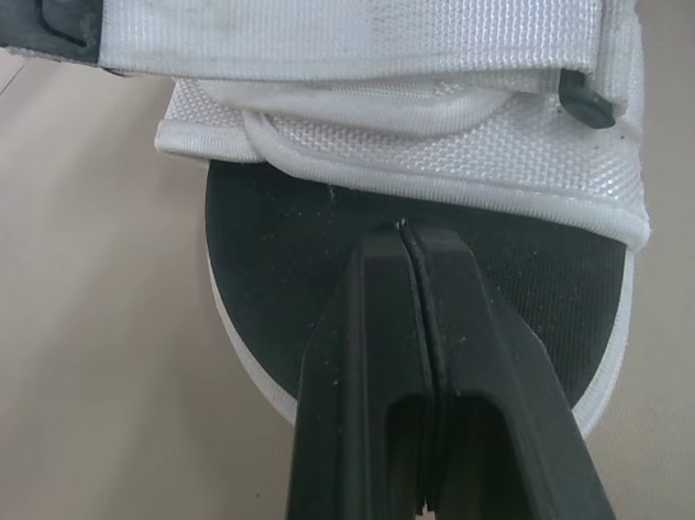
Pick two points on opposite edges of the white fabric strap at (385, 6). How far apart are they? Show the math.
Actual span ~ 8.8 cm
Edges: (105, 4), (600, 9)
Span in pixels = sqrt((600 - 105)**2 + (9 - 4)**2) = 495 px
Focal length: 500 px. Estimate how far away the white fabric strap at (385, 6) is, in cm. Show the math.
Depth = focal length * actual span / span in pixels = 500 * 8.8 / 495 = 8.9 cm
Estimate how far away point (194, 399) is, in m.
0.108
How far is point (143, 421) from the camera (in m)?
0.110
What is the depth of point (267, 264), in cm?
10.8
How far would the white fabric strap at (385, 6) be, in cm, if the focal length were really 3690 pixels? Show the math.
Depth = focal length * actual span / span in pixels = 3690 * 8.8 / 495 = 65.6 cm
